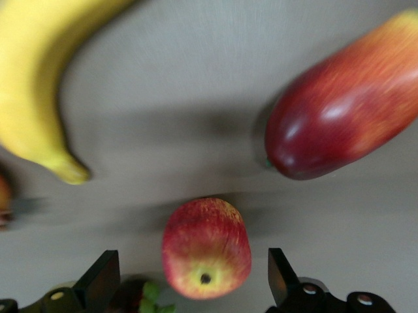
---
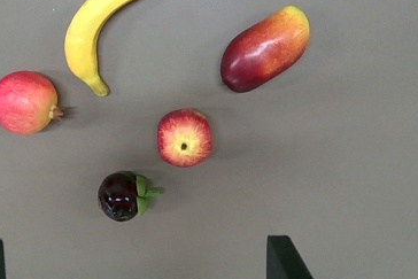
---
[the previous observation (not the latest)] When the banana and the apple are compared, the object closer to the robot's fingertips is the apple.
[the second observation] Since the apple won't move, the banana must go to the right in the image to meet it.
